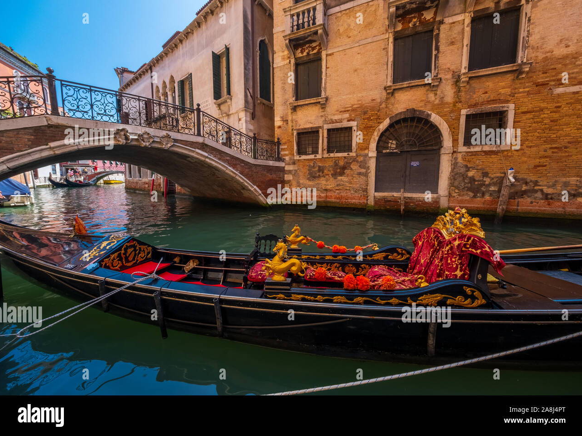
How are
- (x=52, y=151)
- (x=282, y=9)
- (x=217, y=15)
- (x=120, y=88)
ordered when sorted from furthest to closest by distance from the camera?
(x=120, y=88)
(x=217, y=15)
(x=282, y=9)
(x=52, y=151)

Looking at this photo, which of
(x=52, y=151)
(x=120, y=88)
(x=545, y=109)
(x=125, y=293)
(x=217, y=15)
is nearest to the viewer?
(x=125, y=293)

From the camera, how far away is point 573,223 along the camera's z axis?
20.2 ft

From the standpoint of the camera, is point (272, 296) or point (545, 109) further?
point (545, 109)

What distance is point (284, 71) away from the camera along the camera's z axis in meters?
9.86

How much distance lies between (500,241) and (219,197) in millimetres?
10623

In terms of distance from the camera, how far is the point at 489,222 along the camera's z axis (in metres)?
7.05

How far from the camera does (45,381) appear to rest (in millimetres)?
1902

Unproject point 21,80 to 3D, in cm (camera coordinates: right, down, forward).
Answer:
(-542, -277, 488)

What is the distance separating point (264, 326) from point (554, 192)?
8397mm

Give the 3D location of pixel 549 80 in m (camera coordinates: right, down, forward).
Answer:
(6.61, -3.51, 6.15)

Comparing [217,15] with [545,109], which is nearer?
[545,109]

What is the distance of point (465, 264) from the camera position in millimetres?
1917

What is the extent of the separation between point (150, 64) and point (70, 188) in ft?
61.0

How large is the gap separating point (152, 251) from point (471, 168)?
27.8ft

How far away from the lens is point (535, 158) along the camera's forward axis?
21.1ft

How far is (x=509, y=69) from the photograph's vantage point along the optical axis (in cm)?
646

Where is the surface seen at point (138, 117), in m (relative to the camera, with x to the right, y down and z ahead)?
(-4.59, -3.02, 7.31)

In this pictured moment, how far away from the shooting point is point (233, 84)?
10.9 metres

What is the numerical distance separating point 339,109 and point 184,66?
10209 mm

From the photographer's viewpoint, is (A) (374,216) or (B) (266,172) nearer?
(A) (374,216)

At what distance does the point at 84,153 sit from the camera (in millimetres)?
6931

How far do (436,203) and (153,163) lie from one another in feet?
34.2
